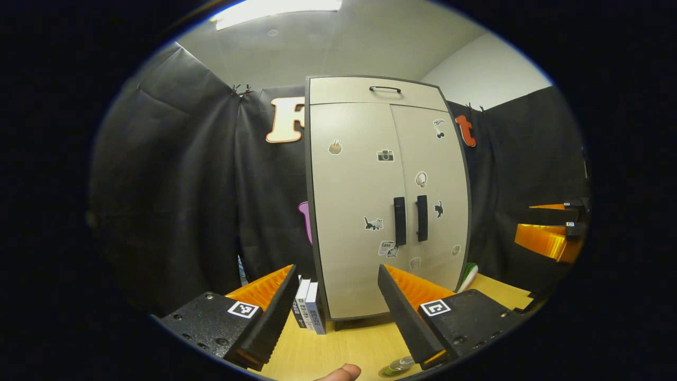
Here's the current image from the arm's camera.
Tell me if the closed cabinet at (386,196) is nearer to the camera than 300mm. No
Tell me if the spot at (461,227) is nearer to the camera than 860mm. Yes
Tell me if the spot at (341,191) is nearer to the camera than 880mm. Yes
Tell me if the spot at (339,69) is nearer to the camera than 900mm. No
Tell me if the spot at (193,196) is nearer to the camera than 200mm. No
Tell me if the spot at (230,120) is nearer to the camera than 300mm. No
